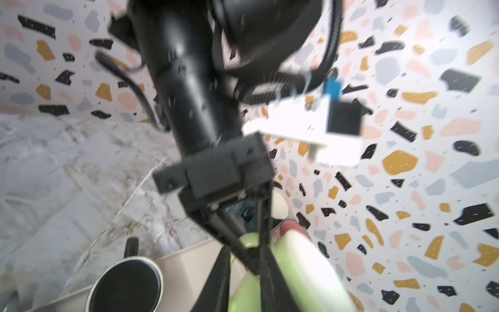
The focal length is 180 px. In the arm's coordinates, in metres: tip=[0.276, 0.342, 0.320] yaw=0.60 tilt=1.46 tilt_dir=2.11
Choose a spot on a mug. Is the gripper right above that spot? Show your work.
Mug: at (127, 289)
Where the gripper would land: below the picture
Gap right in the picture ~ -0.057 m
Gap up in the picture ~ 0.044 m
Picture right, in the arm's axes = (cos(yaw), sin(yaw)) = (cos(0.60), sin(0.60)) = (0.825, 0.565)
Picture up, in the arm's axes = (-sin(yaw), cos(yaw)) = (-0.565, 0.825)
Move = gap right * picture right + gap up * picture up = -0.057 * (0.825, 0.565) + 0.044 * (-0.565, 0.825) = (-0.072, 0.004) m
Target = tip + move = (0.276, 0.342) + (-0.072, 0.004) = (0.204, 0.346) m
Length of the move = sqrt((-0.072)**2 + 0.004**2) = 0.072 m
Lined up (within 0.02 m)? 0.072 >= 0.02, so no
